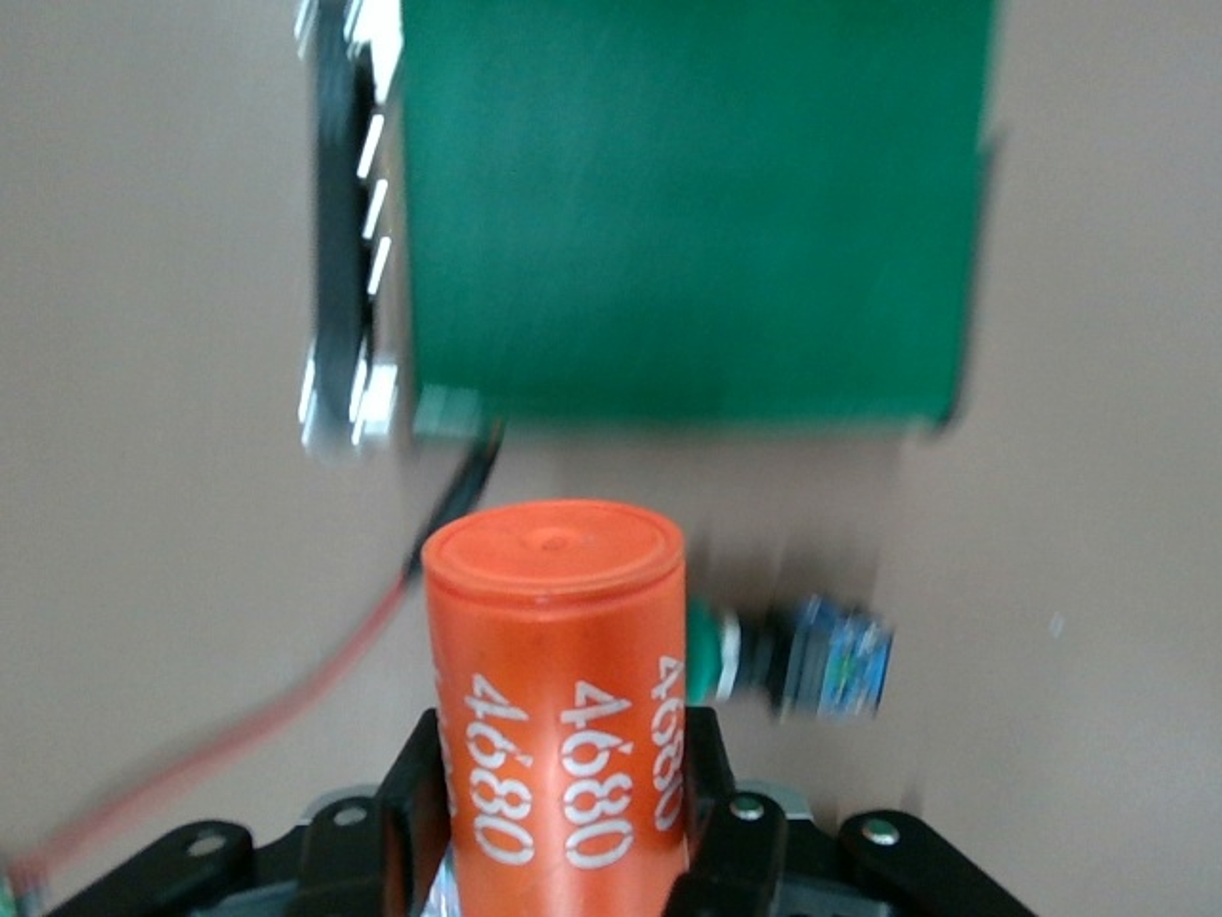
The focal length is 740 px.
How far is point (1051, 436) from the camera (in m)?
0.292
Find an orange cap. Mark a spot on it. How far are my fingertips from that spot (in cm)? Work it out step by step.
Where the fingertips would meet: at (570, 746), depth ≈ 16.4 cm
Orange cap: at (558, 593), depth ≈ 10.9 cm
Ahead = object depth - fingertip depth = 10.9 - 16.4 = -5.5 cm
Right of the fingertips ≈ 0.2 cm
Down from the fingertips ≈ -4.4 cm
Straight-line distance = √(ahead² + right² + down²) = √((-5.5)² + 0.2² + (-4.4)²) = 7.0 cm
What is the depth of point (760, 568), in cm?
29.1
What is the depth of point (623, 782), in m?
0.119
